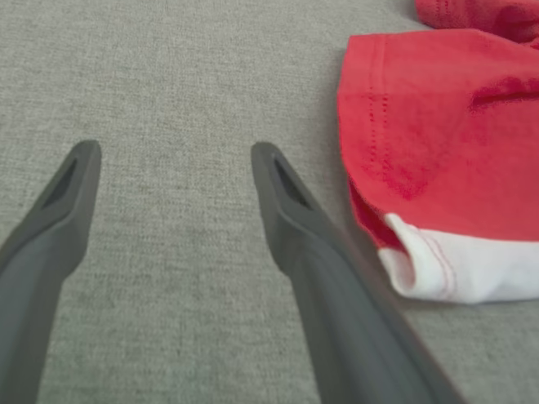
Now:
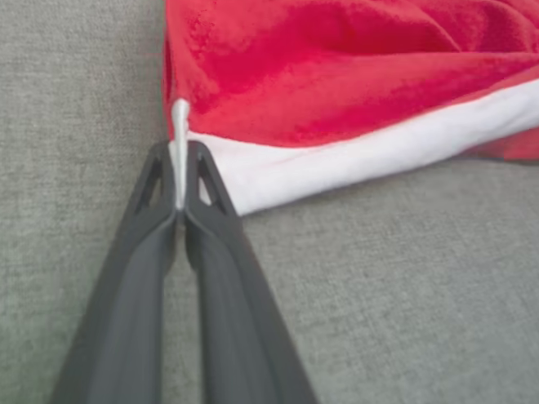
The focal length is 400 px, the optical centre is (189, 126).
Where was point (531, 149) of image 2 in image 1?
out of view
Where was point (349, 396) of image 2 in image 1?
out of view
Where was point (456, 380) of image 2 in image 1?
out of view
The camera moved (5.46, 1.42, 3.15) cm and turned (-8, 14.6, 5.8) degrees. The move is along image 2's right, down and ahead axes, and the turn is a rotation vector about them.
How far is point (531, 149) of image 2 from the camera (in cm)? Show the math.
Same point in image 1: out of view, so can't triangulate
Depth by eye ≈ 18.0 cm
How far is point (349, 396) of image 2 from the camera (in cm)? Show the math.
Same point in image 1: out of view, so can't triangulate
Depth by eye ≈ 10.4 cm
